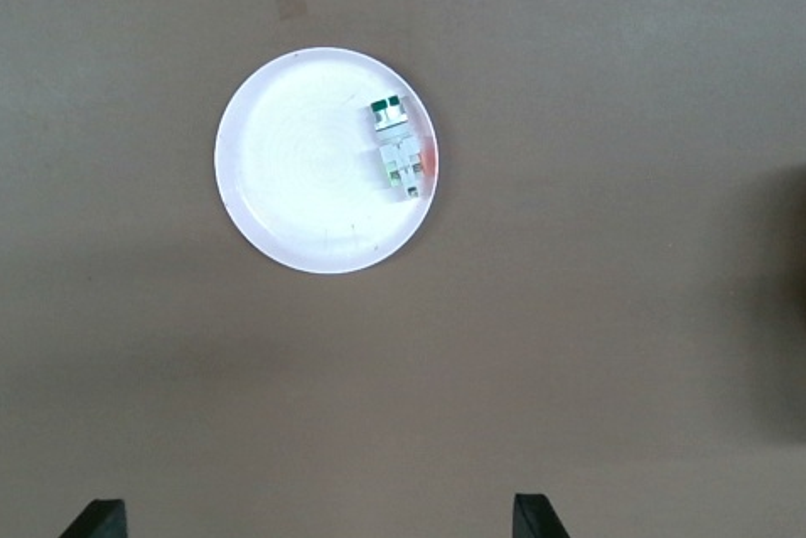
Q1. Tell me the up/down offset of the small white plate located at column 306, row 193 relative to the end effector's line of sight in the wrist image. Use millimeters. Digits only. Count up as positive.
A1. +87

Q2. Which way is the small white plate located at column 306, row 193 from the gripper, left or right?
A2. left

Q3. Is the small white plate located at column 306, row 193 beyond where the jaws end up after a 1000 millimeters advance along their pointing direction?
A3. No

